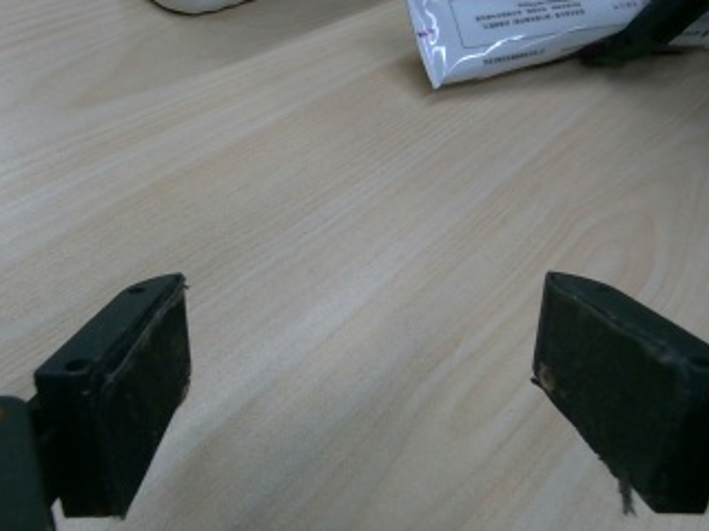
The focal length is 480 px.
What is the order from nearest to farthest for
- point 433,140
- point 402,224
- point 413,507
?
point 413,507 < point 402,224 < point 433,140

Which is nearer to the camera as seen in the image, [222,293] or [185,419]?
[185,419]

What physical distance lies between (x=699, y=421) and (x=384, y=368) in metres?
0.082

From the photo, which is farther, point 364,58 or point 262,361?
point 364,58

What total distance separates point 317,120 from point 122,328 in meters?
0.146

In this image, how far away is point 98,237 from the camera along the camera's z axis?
5.76 inches

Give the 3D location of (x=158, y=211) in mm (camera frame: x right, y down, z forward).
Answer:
(-65, -18, 156)

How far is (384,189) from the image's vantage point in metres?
0.181

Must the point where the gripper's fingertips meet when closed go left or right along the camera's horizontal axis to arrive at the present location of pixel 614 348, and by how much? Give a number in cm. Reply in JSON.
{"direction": "right", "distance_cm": 3.8}

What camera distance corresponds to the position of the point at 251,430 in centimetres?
12.2

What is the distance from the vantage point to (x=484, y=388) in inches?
5.57

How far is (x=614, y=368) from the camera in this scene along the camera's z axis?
0.255 feet

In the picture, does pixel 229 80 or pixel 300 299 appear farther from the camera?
pixel 229 80

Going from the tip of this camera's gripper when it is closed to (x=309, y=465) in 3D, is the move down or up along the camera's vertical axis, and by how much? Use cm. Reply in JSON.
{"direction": "down", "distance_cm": 4.3}

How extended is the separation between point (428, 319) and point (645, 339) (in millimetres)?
82

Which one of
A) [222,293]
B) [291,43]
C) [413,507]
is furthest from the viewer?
[291,43]

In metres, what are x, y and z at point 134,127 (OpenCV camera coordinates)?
(-0.084, -0.052, 0.177)

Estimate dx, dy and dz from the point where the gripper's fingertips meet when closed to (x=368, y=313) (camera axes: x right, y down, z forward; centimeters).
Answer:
(0.2, 0.7, 3.5)

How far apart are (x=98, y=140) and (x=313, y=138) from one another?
80mm

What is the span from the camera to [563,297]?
0.090 metres

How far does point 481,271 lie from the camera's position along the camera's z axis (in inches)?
6.54

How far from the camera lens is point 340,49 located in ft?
0.756

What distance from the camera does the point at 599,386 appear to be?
81mm

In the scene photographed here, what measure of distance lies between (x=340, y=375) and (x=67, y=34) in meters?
0.192

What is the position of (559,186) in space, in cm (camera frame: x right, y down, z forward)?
(8.3, -3.2, 19.9)

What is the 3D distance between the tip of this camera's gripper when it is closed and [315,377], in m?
0.034

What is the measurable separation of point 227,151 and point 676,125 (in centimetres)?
21.5
